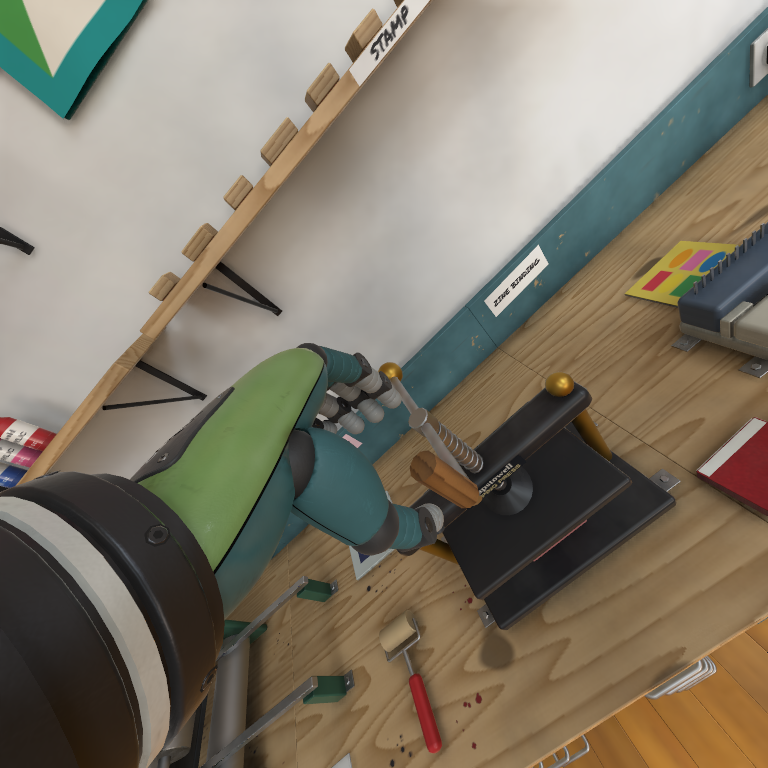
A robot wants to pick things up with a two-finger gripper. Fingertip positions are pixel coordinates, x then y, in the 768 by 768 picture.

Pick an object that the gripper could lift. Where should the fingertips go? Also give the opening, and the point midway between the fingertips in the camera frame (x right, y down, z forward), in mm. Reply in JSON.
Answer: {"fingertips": [[404, 686], [429, 664]], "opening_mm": 61, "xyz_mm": [56, 501, 523]}

